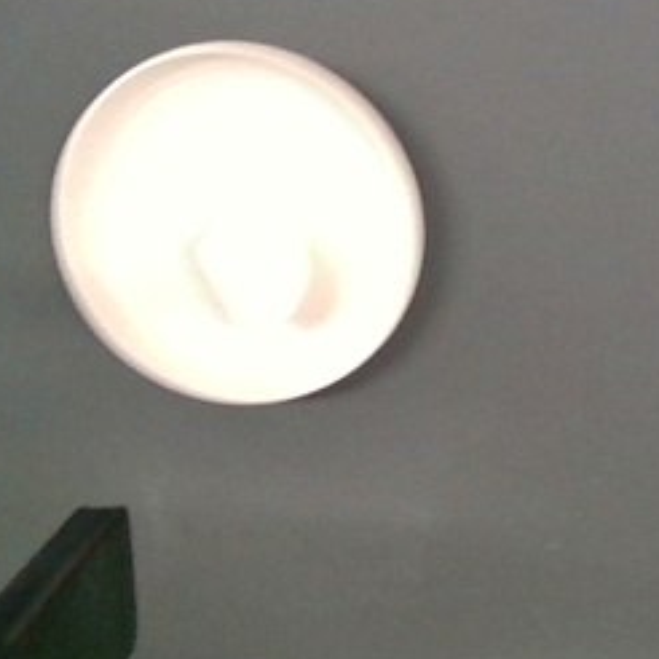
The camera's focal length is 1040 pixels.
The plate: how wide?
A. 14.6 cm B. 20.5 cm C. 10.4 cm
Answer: B
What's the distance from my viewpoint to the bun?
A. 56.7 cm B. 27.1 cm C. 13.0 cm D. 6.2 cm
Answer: A
